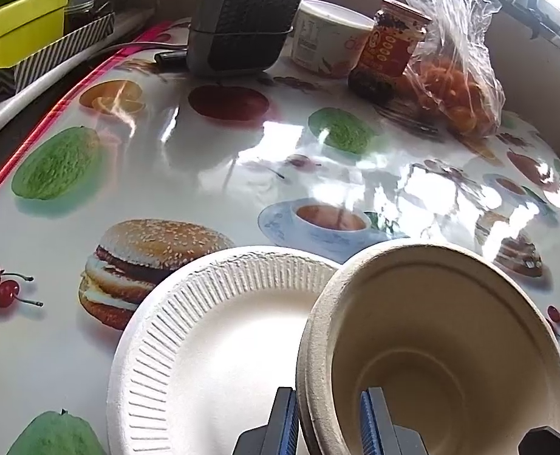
distance camera to the point at (x=131, y=88) (millimetres) = 354
the point at (x=341, y=313) distance from viewpoint (millimetres) = 124
depth of the point at (x=421, y=345) (millimetres) = 164
the point at (x=421, y=345) distance from the point at (x=559, y=362) (millimetres) = 71
depth to the point at (x=408, y=10) (millimetres) = 374
depth of the point at (x=559, y=362) (millimetres) = 129
